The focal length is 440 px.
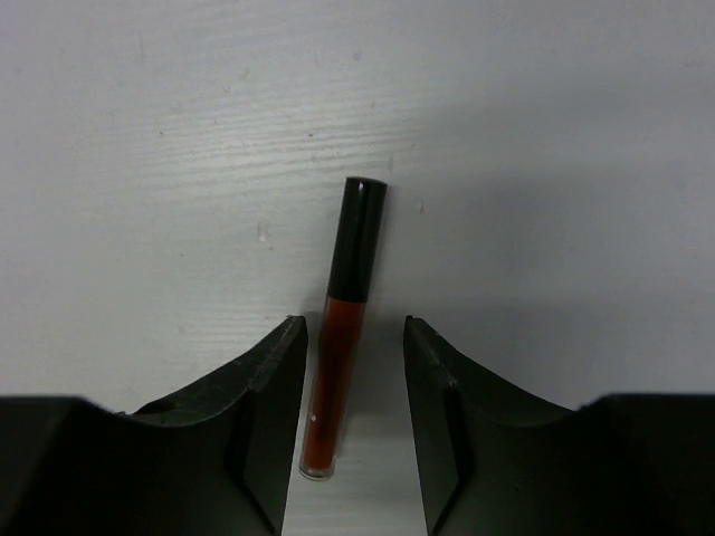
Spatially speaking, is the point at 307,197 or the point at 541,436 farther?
the point at 307,197

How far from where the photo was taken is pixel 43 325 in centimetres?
16.5

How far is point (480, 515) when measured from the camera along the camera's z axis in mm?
64

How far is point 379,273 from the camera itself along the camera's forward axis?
149 millimetres

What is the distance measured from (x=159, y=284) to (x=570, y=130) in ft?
0.482

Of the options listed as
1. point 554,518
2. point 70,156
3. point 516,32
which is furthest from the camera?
point 70,156

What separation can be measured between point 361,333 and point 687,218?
0.361ft

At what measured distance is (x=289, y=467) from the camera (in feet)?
0.368

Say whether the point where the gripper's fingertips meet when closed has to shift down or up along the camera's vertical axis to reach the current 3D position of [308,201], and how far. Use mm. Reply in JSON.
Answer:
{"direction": "up", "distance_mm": 42}

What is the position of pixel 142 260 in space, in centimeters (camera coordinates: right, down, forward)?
(-7.5, -0.2, 15.6)

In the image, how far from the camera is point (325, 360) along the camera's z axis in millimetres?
146

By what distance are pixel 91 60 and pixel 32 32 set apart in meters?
0.022

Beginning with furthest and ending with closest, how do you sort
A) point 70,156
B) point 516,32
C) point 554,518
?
point 70,156
point 516,32
point 554,518

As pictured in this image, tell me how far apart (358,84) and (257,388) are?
0.328ft

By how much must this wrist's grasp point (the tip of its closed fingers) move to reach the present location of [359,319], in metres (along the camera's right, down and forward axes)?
(0.002, -0.003, -0.004)

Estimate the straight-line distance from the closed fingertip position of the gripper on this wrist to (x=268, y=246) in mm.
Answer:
40

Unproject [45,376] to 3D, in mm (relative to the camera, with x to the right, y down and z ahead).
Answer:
(-119, 43, 168)

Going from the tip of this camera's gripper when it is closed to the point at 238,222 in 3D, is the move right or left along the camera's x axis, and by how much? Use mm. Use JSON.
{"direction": "left", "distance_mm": 39}

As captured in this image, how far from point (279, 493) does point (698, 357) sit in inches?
5.47

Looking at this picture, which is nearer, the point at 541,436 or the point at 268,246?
the point at 541,436

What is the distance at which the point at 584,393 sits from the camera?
0.149 m

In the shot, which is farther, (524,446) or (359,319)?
(359,319)

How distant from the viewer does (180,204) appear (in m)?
0.152

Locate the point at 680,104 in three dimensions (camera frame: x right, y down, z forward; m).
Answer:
(0.099, -0.049, 0.131)

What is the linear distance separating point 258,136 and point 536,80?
0.294 ft

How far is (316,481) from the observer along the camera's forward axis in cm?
16.4

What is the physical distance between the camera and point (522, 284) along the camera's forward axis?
14.5 cm
